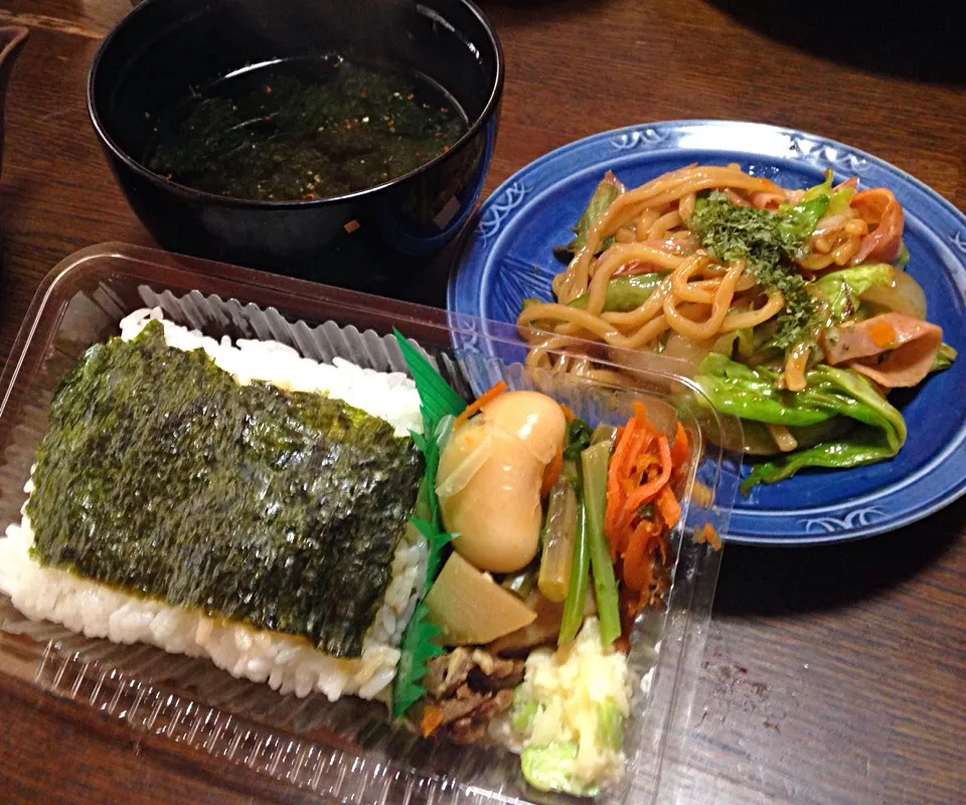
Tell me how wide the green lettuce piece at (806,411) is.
roughly 3.8 cm
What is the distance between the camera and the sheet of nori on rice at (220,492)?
About 34.7 cm.
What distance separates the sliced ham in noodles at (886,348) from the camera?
38.3 cm from the camera.
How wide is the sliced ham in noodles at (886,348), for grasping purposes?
Approximately 2.4 cm.
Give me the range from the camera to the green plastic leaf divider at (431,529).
34.7 cm.
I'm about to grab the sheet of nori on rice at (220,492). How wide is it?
Maybe 6.9 cm.
